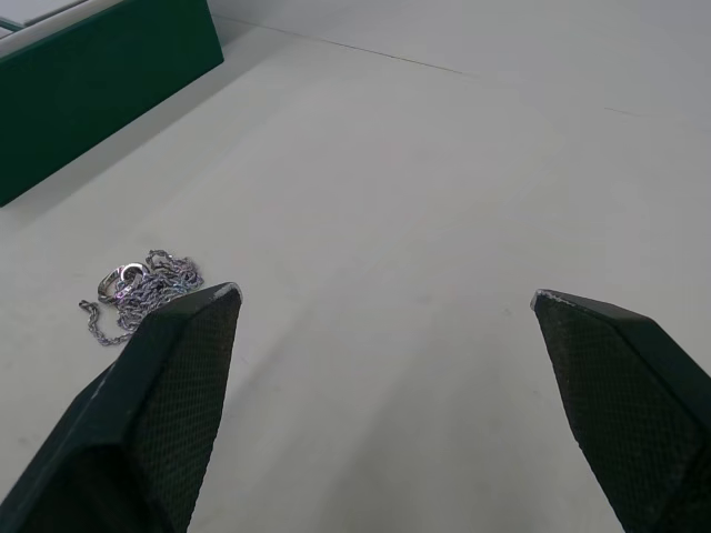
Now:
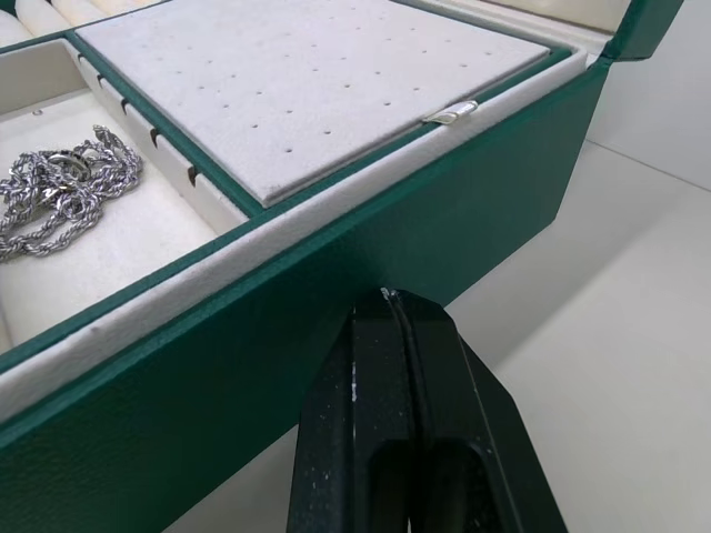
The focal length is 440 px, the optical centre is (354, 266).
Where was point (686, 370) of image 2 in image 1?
[259, 89]
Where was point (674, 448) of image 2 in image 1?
[245, 111]
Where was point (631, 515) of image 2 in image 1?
[220, 129]
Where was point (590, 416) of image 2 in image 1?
[214, 110]
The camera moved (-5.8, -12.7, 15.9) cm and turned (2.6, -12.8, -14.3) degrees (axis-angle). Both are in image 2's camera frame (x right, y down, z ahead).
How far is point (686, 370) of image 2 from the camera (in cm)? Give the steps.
In image 1: (259, 89)
Lens distortion: small
Without the rotation = (259, 89) rotated by (-2.6, 12.8, 14.3) degrees = (401, 108)
Disparity in x = 401 - 686 = -285 px
Pixels from centre = 401 - 354 = 47 px
Depth = (focal length * move right - pixels from centre * move ahead) / disparity = (440 * (-5.8) - 47 * 15.9) / (-285) = (-2552 - 747.3) / (-285) = -3299.3 / (-285) = 11.6 cm
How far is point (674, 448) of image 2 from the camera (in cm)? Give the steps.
In image 1: (245, 111)
Lens distortion: small
Without the rotation = (245, 111) rotated by (-2.6, 12.8, 14.3) degrees = (383, 127)
Disparity in y = 127 - 448 = -321 px
Pixels from centre = 127 - 266 = -139 px
Depth = (focal length * move down - pixels from centre * move ahead) / disparity = (440 * (-12.7) - (-139) * 15.9) / (-321) = (-5588 - (-2210.1)) / (-321) = -3377.9 / (-321) = 10.5 cm
